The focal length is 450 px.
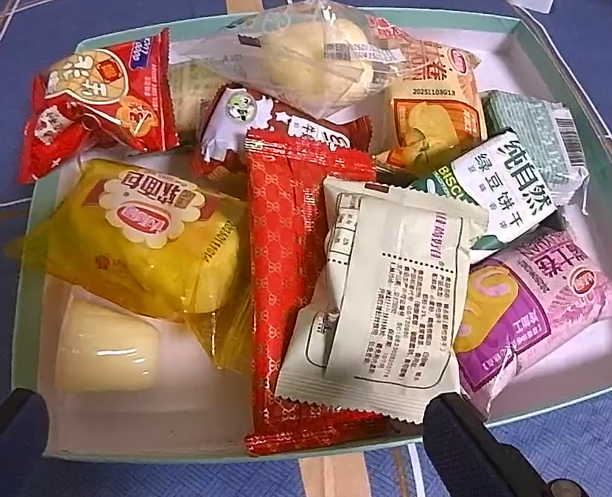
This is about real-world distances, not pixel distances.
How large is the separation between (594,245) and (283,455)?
0.20m

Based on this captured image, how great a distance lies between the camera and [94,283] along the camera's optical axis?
0.16 metres

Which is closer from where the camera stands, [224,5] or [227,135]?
[227,135]

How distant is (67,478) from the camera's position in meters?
0.15

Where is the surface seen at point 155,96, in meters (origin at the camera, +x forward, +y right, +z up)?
(0.195, -0.068, 0.072)

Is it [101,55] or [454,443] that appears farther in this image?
[101,55]

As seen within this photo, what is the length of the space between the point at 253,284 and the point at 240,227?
0.073 feet

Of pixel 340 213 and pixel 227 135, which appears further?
pixel 227 135

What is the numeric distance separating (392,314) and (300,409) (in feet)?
0.15

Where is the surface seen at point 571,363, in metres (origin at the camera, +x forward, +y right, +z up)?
(0.188, 0.131, -0.053)

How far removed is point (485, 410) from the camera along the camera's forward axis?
14.7 centimetres

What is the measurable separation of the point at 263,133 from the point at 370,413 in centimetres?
11.4

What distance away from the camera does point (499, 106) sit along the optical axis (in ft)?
0.73

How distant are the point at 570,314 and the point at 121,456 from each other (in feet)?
0.60

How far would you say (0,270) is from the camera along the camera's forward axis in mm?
195

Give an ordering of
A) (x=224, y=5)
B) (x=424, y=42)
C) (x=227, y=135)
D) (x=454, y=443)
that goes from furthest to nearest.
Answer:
(x=224, y=5) → (x=424, y=42) → (x=227, y=135) → (x=454, y=443)

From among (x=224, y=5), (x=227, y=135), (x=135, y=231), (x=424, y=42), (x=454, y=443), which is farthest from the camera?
(x=224, y=5)

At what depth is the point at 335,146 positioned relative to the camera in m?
0.19

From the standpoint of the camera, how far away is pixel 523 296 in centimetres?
16.0

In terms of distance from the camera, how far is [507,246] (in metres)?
0.18

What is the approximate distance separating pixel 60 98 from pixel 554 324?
0.730ft

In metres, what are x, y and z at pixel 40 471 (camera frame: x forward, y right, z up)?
(0.153, -0.111, -0.097)

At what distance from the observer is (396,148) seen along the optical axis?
8.08 inches
